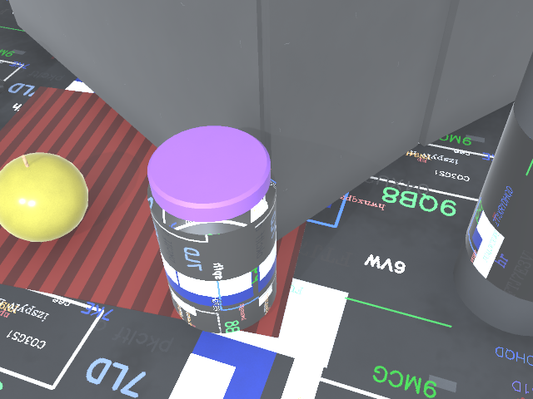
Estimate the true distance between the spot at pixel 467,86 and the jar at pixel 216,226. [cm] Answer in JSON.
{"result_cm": 31.1}
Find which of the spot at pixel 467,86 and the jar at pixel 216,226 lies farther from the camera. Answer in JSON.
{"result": "spot at pixel 467,86"}
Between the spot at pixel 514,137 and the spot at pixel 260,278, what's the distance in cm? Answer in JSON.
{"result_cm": 17.5}
